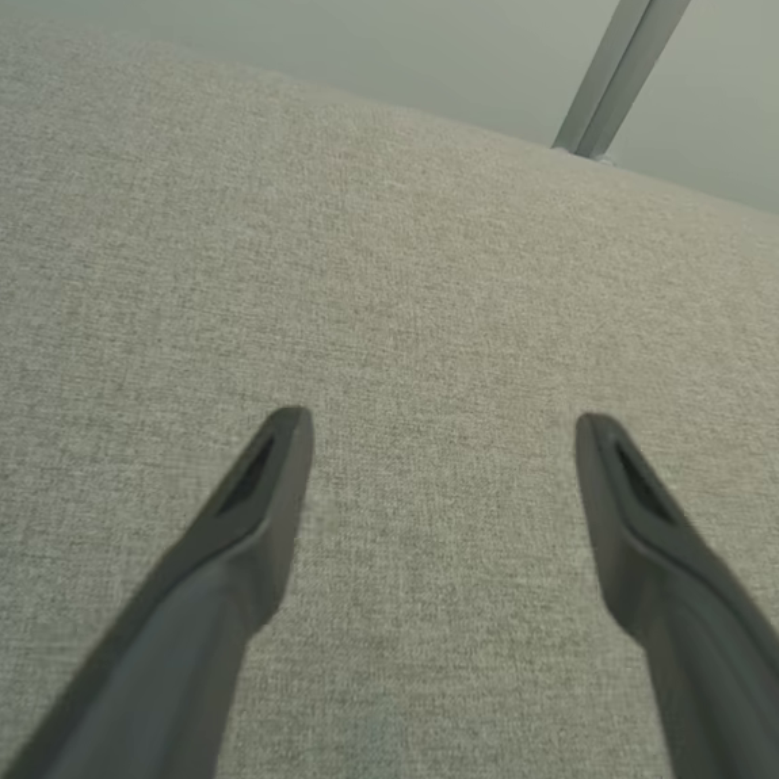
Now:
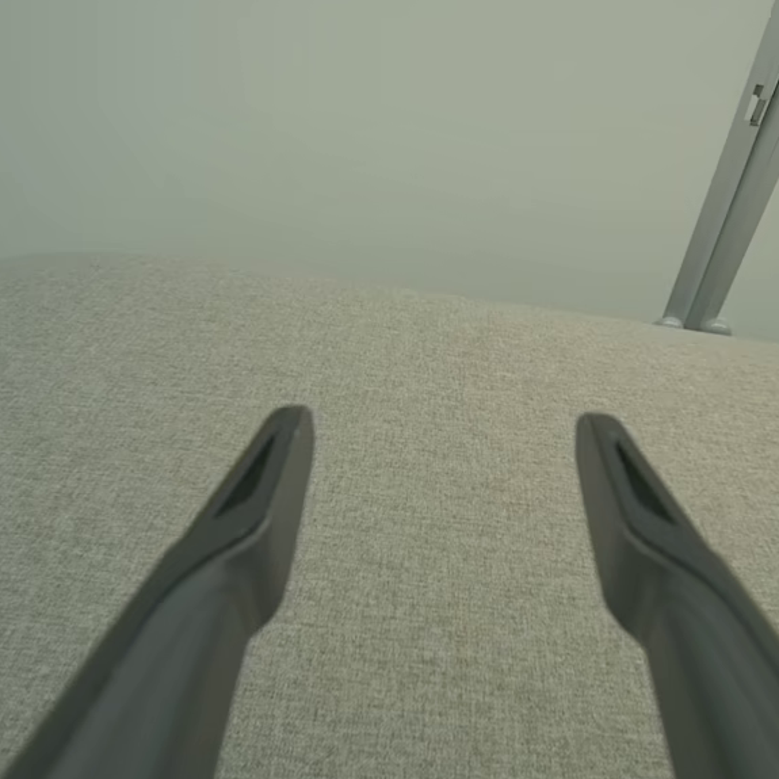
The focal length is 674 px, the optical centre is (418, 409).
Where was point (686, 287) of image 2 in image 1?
[583, 108]
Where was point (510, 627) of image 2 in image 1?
[394, 470]
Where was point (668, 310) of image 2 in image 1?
[562, 132]
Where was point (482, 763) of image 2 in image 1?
[362, 619]
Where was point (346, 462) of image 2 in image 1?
[199, 272]
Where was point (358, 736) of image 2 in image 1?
hidden
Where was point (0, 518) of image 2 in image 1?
out of view
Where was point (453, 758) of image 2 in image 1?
[328, 615]
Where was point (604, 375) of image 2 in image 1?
[502, 196]
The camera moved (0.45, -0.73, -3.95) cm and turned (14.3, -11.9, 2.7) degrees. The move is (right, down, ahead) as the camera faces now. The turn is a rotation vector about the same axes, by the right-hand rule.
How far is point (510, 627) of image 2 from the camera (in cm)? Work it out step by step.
Same point in image 1: (394, 470)
Lens distortion: small
With the camera's turn undone = (394, 470) rotated by (-14.3, 11.9, -2.7) degrees = (546, 648)
Parallax in x = 546 - 510 = 36 px
Pixels from centre = 546 - 418 = 128 px
Depth = (focal length × move right - pixels from centre × move ahead) / parallax = (674 × 0.45 - 128 × (-3.95)) / 36 = (303.3 - (-505.6)) / 36 = 808.9 / 36 = 22.5 cm
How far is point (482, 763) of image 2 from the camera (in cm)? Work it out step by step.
Same point in image 1: (362, 619)
Lens distortion: small
With the camera's turn undone = (362, 619) rotated by (-14.3, 11.9, -2.7) degrees = (521, 826)
Parallax in y = 826 - 763 = 63 px
Pixels from centre = 826 - 409 = 417 px
Depth = (focal length × move down - pixels from centre × move ahead) / parallax = (674 × (-0.73) - 417 × (-3.95)) / 63 = (-492.02 - (-1647.15)) / 63 = 1155.13 / 63 = 18.3 cm
